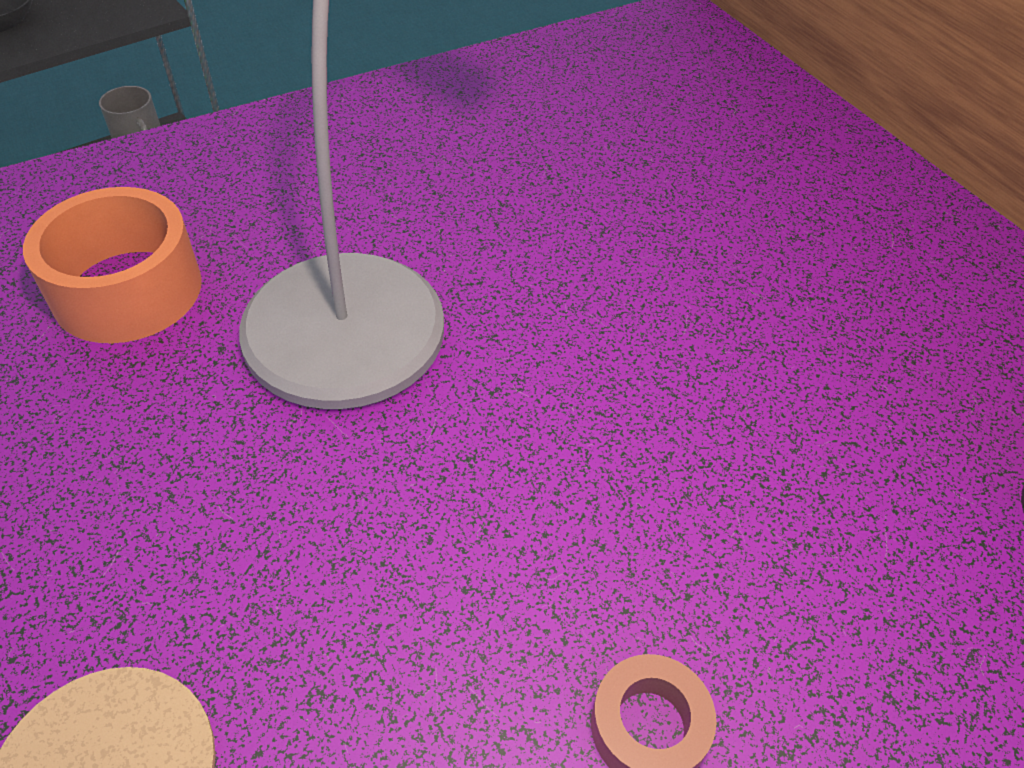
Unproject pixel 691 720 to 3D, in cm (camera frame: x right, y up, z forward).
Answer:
(8.0, -15.1, 39.9)

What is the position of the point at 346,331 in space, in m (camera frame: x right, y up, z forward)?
(-0.101, 0.032, 0.546)

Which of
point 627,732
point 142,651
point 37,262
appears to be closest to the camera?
point 627,732

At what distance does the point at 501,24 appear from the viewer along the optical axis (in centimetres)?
264.9

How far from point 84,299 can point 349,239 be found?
0.584 ft

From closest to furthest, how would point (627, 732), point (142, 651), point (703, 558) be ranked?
1. point (627, 732)
2. point (142, 651)
3. point (703, 558)

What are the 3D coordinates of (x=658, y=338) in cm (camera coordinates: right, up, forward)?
(9.4, 2.9, 57.4)

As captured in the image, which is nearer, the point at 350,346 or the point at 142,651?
the point at 142,651

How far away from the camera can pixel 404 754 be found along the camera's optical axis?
1.327 feet

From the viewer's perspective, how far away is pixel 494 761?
40.3cm

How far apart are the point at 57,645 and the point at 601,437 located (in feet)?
0.994

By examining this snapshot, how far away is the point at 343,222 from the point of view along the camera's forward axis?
25.14 inches

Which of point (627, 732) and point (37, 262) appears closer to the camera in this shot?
point (627, 732)

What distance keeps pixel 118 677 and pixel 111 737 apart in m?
0.028

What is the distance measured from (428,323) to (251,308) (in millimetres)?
111

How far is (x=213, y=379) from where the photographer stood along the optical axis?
0.542m

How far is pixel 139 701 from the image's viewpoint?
41.3 centimetres

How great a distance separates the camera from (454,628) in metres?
0.444

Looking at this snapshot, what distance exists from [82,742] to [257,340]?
0.237 m

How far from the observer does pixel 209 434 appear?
51.6cm

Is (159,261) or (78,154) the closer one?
(159,261)

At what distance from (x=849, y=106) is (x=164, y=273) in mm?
563

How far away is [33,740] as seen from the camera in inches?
15.76
